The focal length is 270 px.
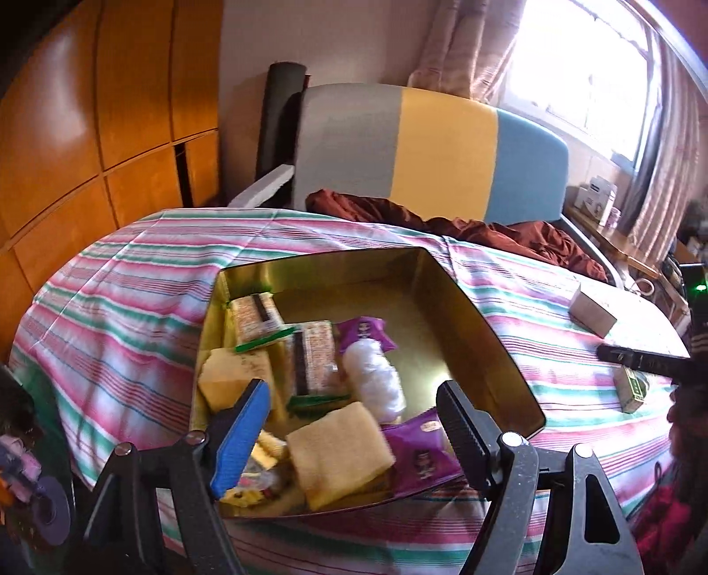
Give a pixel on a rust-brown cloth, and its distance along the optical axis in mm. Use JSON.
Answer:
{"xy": [465, 226], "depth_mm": 509}

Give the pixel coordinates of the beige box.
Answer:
(593, 310)

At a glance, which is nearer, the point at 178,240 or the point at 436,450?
the point at 436,450

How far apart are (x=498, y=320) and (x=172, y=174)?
1198 millimetres

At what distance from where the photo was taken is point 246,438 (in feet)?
0.274

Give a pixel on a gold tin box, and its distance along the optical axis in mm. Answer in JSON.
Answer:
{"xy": [478, 327], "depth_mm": 267}

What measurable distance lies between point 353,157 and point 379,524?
102.5 centimetres

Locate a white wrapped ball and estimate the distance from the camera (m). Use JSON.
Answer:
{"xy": [376, 381], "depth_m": 0.216}

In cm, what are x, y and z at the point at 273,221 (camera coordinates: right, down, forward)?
(-15.7, -17.4, 50.4)

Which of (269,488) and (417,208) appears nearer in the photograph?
(269,488)

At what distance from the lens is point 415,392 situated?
254 mm

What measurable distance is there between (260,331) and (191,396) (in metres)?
0.102

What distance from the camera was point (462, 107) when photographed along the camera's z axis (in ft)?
2.436

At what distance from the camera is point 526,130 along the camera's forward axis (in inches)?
28.70

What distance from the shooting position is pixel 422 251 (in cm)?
35.3

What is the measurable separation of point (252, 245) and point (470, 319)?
1.202 ft

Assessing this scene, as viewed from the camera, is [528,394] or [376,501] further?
[528,394]

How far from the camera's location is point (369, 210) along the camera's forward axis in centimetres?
60.5

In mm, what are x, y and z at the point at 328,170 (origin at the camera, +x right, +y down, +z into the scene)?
(-91, -522, 925)

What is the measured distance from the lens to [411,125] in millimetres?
801

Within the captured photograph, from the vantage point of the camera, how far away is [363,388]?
216mm
